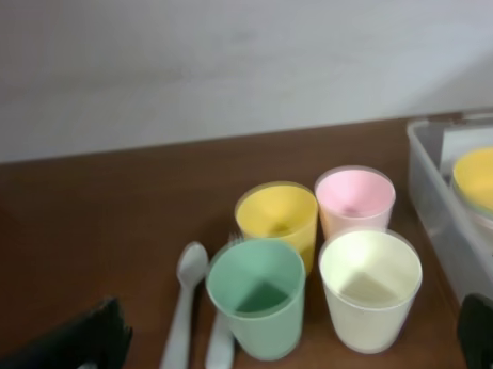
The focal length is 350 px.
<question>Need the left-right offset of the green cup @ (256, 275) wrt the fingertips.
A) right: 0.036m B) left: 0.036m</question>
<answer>B)</answer>
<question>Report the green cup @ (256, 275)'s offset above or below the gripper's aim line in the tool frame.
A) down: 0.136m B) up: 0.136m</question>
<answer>A)</answer>
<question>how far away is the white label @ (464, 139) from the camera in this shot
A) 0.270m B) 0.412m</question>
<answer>B)</answer>
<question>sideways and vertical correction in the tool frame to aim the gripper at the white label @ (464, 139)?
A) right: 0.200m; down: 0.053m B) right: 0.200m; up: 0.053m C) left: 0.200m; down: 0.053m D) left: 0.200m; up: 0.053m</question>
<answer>A)</answer>
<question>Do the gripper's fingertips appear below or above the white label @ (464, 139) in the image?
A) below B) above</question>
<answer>A)</answer>
